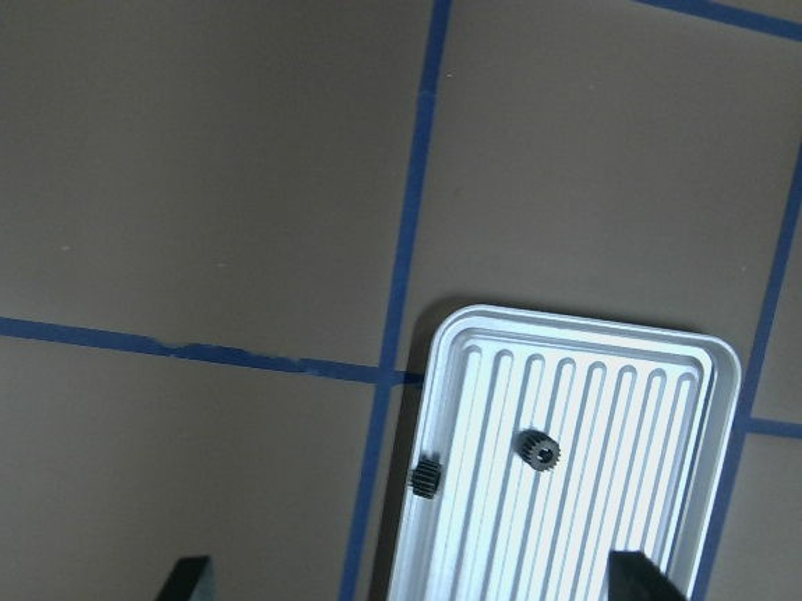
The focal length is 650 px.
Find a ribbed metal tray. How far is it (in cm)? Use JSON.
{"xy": [500, 577], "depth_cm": 41.3}
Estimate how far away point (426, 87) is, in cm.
36.5
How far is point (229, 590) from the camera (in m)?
0.396
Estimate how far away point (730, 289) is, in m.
0.405
